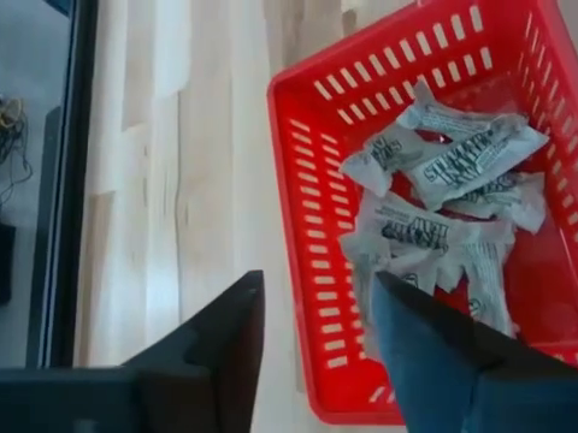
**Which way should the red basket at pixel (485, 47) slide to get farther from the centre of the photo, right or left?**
right

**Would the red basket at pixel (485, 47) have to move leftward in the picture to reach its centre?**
yes

